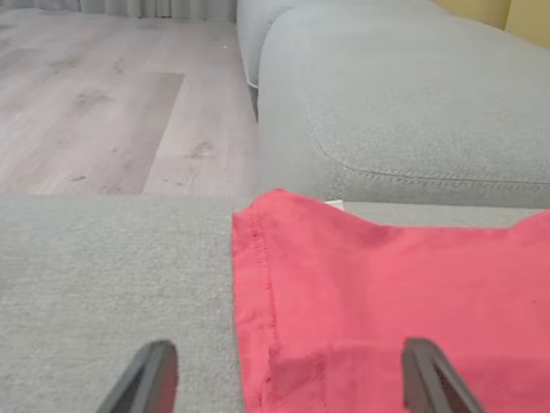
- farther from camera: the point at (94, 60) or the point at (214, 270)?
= point at (94, 60)
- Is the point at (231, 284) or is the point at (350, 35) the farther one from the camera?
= point at (350, 35)
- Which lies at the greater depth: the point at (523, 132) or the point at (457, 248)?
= point at (523, 132)
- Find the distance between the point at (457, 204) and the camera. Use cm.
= 55.0
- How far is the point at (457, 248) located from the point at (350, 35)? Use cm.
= 78.6
